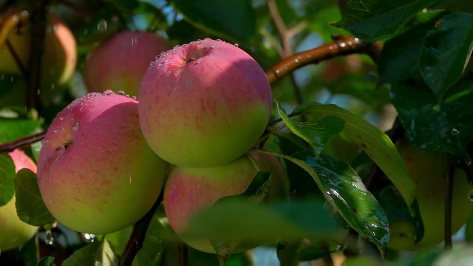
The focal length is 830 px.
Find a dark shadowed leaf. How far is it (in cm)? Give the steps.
Pixel: (369, 144)
Opposite edges: (310, 102), (415, 185)
Apparent span = sqrt((415 - 310)^2 + (185 - 102)^2) = 134 px
True span: about 7.9 cm
Distance = focal length * true span / apparent span = 830 * 7.9 / 134 = 48.9 cm
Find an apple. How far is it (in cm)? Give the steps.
Pixel: (99, 164)
Opposite edges: (96, 94), (100, 232)
Apparent span = sqrt((100 - 96)^2 + (232 - 94)^2) = 138 px
True span: about 8.3 cm
Distance = focal length * true span / apparent span = 830 * 8.3 / 138 = 49.9 cm
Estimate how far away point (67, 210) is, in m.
0.494
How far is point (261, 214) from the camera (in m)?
0.297
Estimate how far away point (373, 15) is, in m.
0.542
